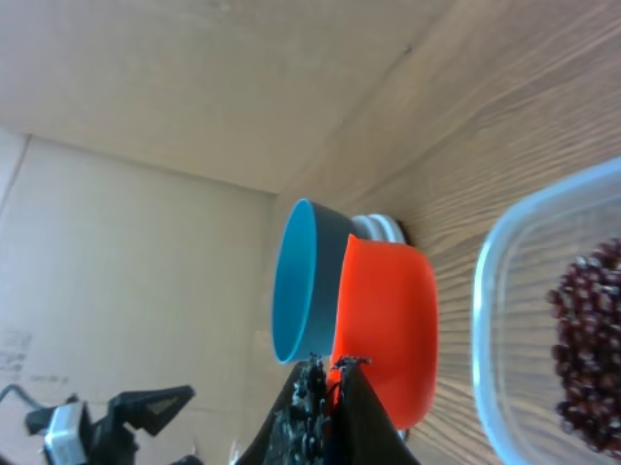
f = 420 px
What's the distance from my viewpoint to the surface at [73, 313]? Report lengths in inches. 43.9 inches
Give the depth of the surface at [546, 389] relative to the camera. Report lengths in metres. 0.231 metres
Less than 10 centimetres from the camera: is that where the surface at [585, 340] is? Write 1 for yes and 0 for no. 0
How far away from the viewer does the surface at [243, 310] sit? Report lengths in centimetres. 120.8 centimetres
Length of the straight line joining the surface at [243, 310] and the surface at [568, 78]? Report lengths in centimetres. 106.7 centimetres
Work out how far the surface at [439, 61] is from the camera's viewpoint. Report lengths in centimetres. 42.1 centimetres
